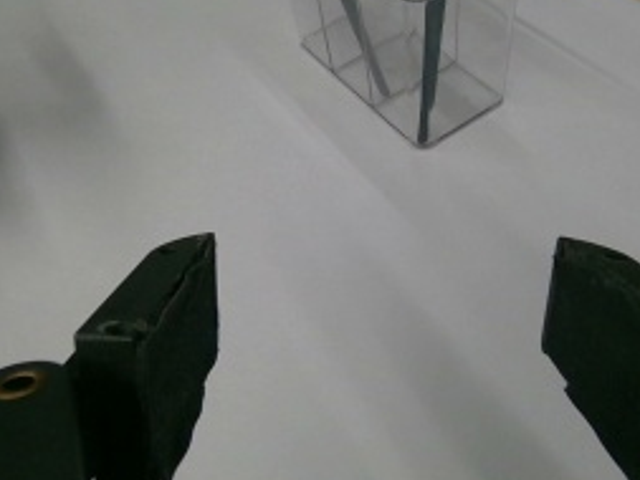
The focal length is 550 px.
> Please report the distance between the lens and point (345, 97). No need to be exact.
Approximately 32 cm
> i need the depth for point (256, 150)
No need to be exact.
Approximately 31 cm
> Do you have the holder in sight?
Yes
